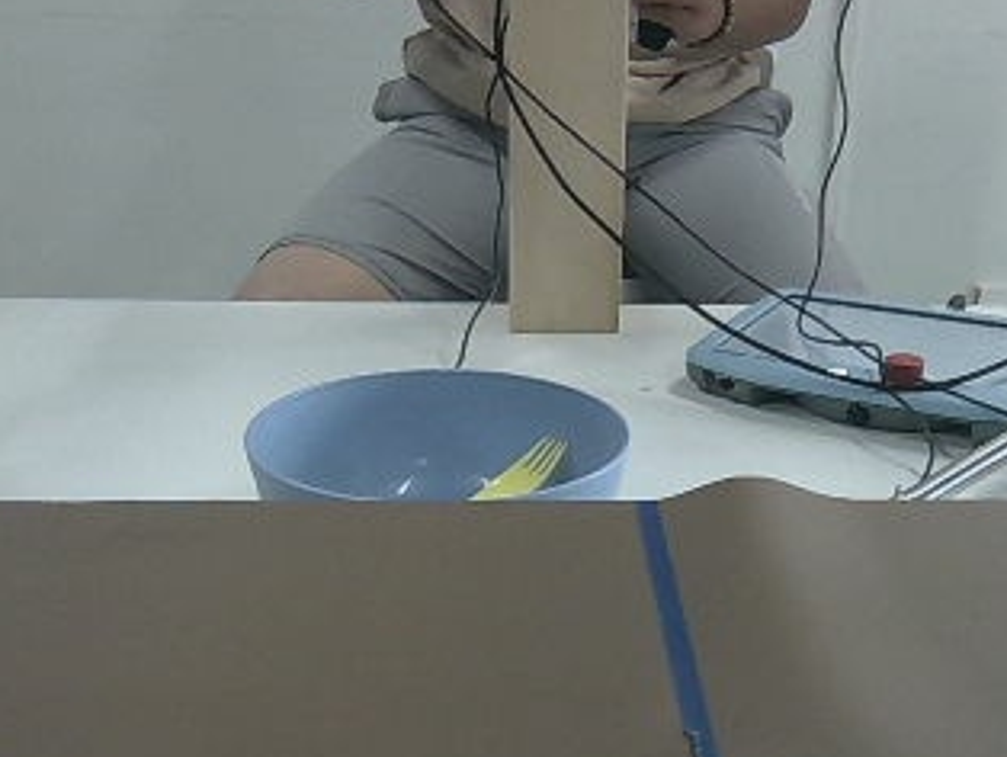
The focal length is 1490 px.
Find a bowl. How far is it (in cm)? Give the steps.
Pixel: (421, 434)
Edges: (245, 434), (626, 434)
Size in pixels = 626 - 245 = 381 px
Real size ≈ 19.6 cm
Depth = focal length · real size / size in pixels = 1490 · 19.6 / 381 = 76.7 cm
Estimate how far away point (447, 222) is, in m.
1.460
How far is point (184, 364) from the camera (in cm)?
114.3
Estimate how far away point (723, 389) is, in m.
1.113
